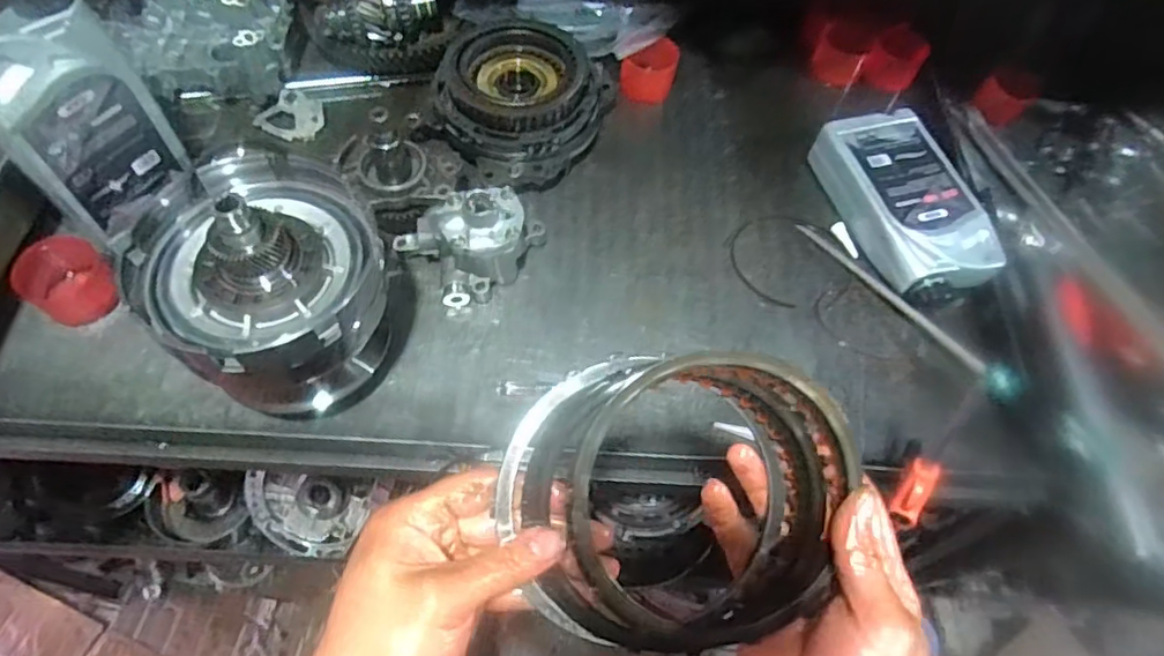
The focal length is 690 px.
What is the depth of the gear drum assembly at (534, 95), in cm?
72.5
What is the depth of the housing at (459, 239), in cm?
65.0
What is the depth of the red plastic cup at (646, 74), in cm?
79.9
